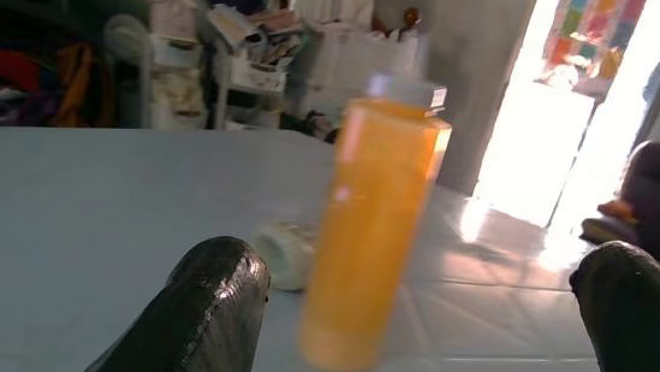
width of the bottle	1.9 inches
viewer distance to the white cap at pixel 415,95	9.5 inches
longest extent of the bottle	6.7 inches
